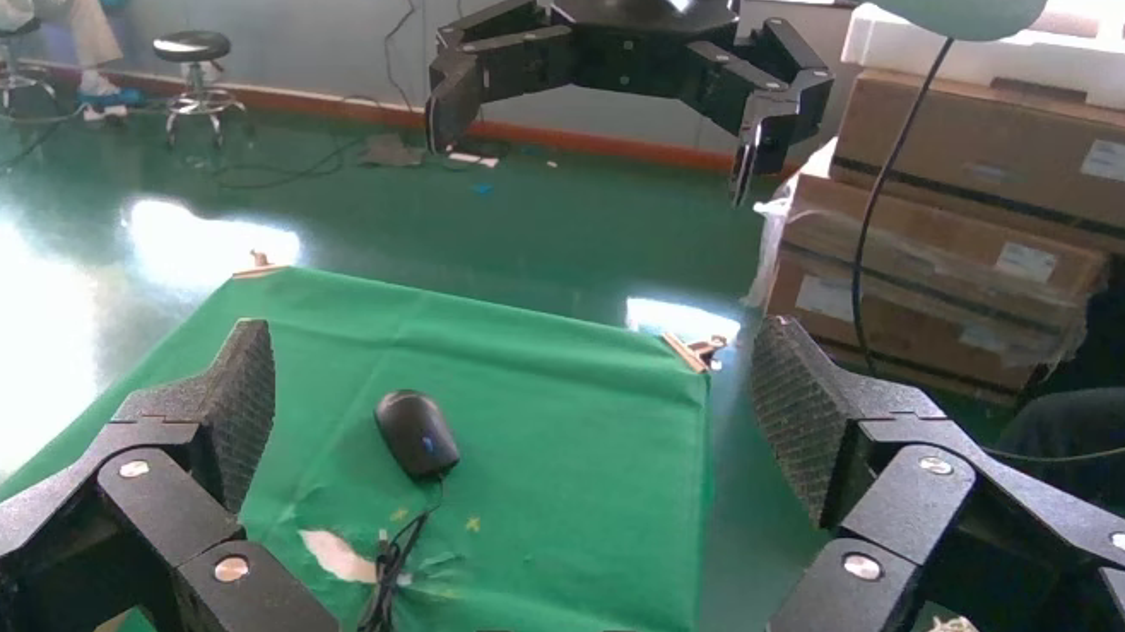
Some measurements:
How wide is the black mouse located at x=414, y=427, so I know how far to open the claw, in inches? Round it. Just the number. 2
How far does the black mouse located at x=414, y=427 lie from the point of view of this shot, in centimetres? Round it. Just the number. 69
